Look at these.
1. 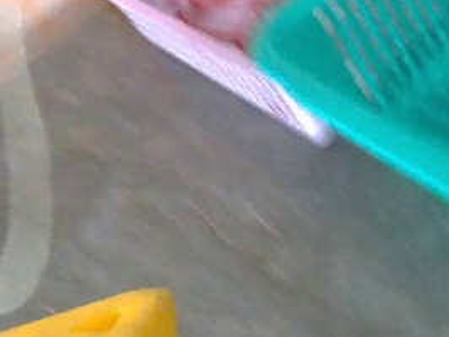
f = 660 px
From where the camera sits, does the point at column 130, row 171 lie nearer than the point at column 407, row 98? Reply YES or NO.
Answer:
NO
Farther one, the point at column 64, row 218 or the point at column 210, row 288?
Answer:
The point at column 64, row 218
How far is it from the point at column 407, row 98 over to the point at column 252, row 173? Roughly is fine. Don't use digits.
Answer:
Four inches
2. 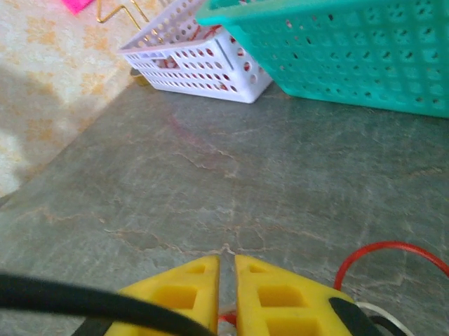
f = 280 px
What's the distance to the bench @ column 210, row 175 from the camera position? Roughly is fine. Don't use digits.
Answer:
Ten inches
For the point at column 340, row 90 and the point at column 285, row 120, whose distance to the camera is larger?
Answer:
The point at column 285, row 120
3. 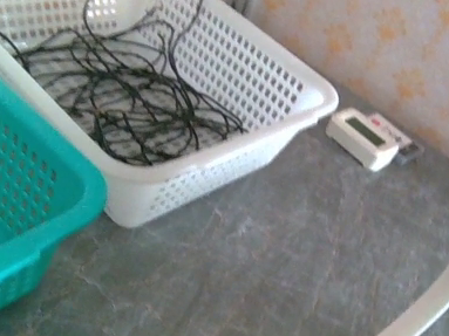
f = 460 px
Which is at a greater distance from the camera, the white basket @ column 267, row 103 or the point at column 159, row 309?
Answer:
The white basket @ column 267, row 103
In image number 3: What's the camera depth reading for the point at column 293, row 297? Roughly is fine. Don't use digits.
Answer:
Fifteen inches
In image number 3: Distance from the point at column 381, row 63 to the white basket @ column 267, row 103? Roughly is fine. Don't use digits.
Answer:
Twelve inches
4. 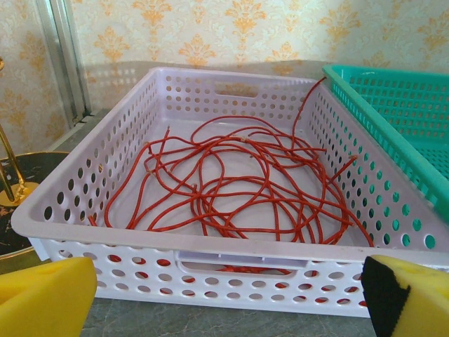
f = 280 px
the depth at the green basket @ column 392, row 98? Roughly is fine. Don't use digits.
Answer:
Sixteen inches
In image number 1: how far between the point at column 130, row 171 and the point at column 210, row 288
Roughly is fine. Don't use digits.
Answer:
Five inches
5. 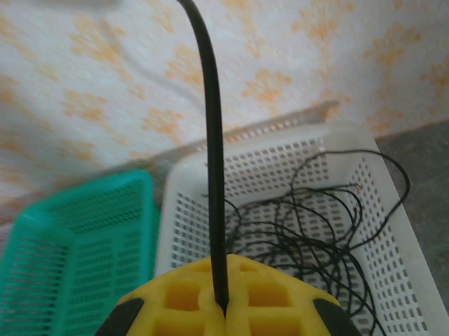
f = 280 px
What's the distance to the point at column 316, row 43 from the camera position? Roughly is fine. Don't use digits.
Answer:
Eleven inches
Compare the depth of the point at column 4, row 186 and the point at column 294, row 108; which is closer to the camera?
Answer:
The point at column 294, row 108
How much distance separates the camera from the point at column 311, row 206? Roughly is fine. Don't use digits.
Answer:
Fifteen inches
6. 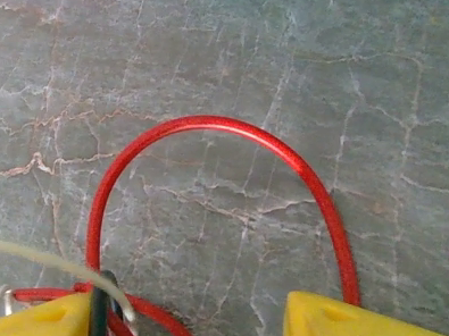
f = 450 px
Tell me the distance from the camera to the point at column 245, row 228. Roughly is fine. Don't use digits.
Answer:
Five inches
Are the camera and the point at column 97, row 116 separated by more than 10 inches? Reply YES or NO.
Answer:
NO
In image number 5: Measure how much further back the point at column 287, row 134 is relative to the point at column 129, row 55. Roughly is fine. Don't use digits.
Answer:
Three inches
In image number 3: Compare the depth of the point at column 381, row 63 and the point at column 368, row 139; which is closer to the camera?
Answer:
The point at column 368, row 139
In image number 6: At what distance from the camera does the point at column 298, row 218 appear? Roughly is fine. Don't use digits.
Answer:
Four inches
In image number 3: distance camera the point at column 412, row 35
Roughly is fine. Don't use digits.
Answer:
Twenty-six inches
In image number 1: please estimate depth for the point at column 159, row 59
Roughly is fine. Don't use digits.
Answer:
Twenty-three inches
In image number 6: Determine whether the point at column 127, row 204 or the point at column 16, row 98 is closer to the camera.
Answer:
The point at column 127, row 204
